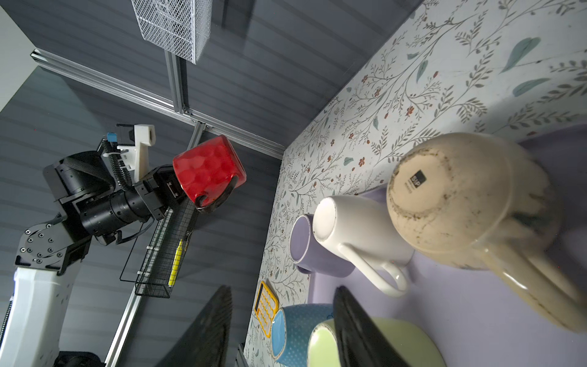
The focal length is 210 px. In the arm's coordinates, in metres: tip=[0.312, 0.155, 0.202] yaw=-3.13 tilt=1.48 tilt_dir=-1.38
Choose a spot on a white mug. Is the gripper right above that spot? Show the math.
White mug: pixel (353, 228)
Going straight down, the gripper lands at: (519, 351)
Offset right in the image ~ -0.037 m
Offset up in the image ~ 0.101 m
Image right, in the arm's axes = (cos(yaw), sin(yaw)) = (cos(-3.13), sin(-3.13)) = (-1.000, -0.012)
Image up, in the arm's axes = (-sin(yaw), cos(yaw)) = (0.012, -1.000)
Move = offset right * image right + offset up * image up = -0.037 * (-1.000, -0.012) + 0.101 * (0.012, -1.000) = (0.038, -0.101) m
Target = tip + move = (0.312, 0.155) + (0.038, -0.101) = (0.350, 0.054) m
Distance to move = sqrt(0.038**2 + (-0.101)**2) = 0.108 m
Lined up (within 0.02 m)? 0.108 >= 0.02, so no
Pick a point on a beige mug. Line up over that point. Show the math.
Beige mug: pixel (475, 208)
Going straight down, the gripper lands at: (519, 351)
Offset right in the image ~ 0.059 m, after correcting for the viewing angle (in raw pixels, the point is left of the landing spot)
Offset up in the image ~ 0.045 m
Image right, in the arm's axes = (cos(yaw), sin(yaw)) = (cos(-3.13), sin(-3.13)) = (-1.000, -0.012)
Image up, in the arm's axes = (-sin(yaw), cos(yaw)) = (0.012, -1.000)
Move = offset right * image right + offset up * image up = 0.059 * (-1.000, -0.012) + 0.045 * (0.012, -1.000) = (-0.058, -0.046) m
Target = tip + move = (0.312, 0.155) + (-0.058, -0.046) = (0.254, 0.109) m
Distance to move = sqrt((-0.058)**2 + (-0.046)**2) = 0.074 m
Lined up before moving (within 0.02 m)? 0.074 >= 0.02, so no
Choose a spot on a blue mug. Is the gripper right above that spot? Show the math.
Blue mug: pixel (296, 319)
Going straight down, the gripper lands at: (519, 351)
Offset right in the image ~ -0.170 m
Offset up in the image ~ 0.062 m
Image right, in the arm's axes = (cos(yaw), sin(yaw)) = (cos(-3.13), sin(-3.13)) = (-1.000, -0.012)
Image up, in the arm's axes = (-sin(yaw), cos(yaw)) = (0.012, -1.000)
Move = offset right * image right + offset up * image up = -0.170 * (-1.000, -0.012) + 0.062 * (0.012, -1.000) = (0.171, -0.060) m
Target = tip + move = (0.312, 0.155) + (0.171, -0.060) = (0.483, 0.095) m
Distance to move = sqrt(0.171**2 + (-0.060)**2) = 0.181 m
Lined up (within 0.02 m)? 0.181 >= 0.02, so no
